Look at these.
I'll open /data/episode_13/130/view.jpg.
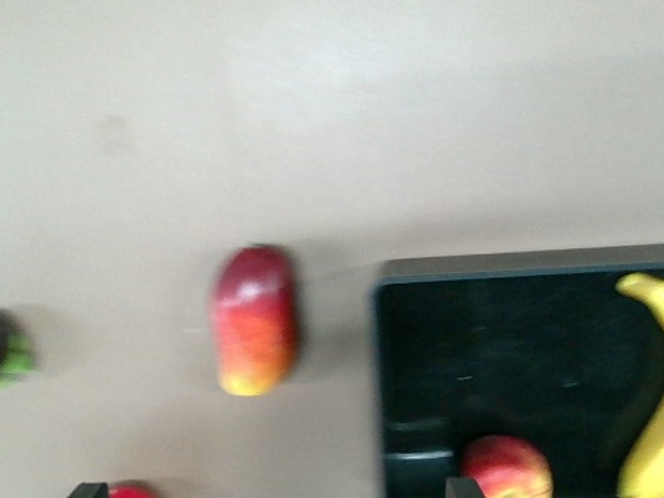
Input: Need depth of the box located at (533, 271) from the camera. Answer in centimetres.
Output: About 38.8 cm
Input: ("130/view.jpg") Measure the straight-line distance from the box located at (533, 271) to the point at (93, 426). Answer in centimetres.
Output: About 39.4 cm
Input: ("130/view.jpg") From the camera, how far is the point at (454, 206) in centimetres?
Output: About 44.7 cm
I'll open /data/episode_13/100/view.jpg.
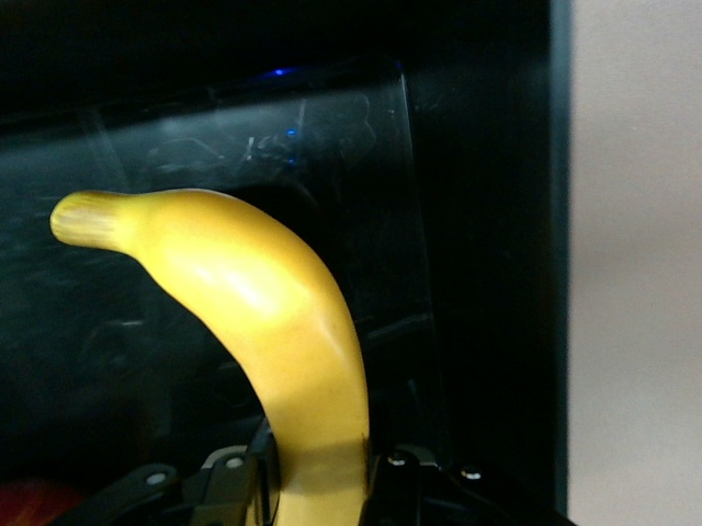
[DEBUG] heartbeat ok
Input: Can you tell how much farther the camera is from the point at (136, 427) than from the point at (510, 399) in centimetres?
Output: About 5.3 cm
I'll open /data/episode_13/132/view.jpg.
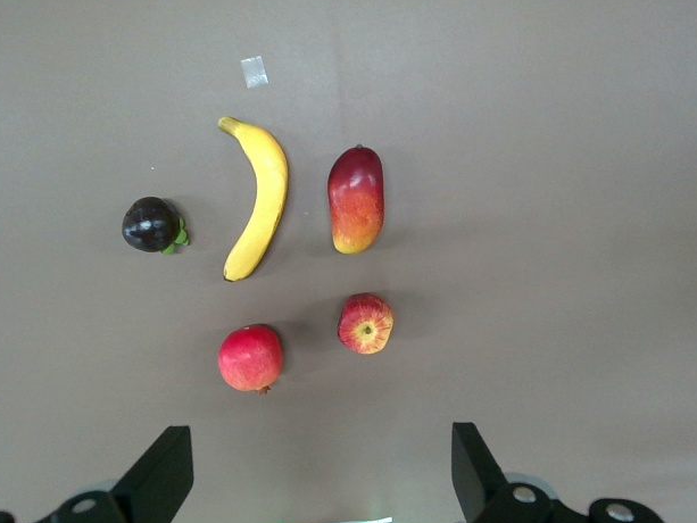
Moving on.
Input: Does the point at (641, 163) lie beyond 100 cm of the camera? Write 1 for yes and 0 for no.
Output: 0
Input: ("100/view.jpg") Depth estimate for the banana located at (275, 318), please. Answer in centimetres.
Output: About 11.9 cm
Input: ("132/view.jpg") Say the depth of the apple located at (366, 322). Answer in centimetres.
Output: About 51.6 cm
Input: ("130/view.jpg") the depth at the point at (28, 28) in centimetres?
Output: About 43.5 cm
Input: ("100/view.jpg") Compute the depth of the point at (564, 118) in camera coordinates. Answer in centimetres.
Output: About 10.3 cm
